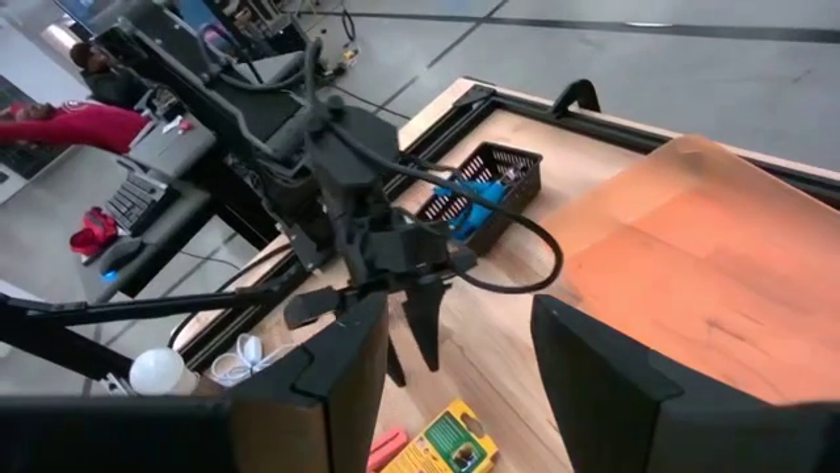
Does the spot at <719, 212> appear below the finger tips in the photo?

no

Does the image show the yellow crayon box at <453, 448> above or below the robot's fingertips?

below

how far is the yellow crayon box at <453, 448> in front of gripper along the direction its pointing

20.7cm

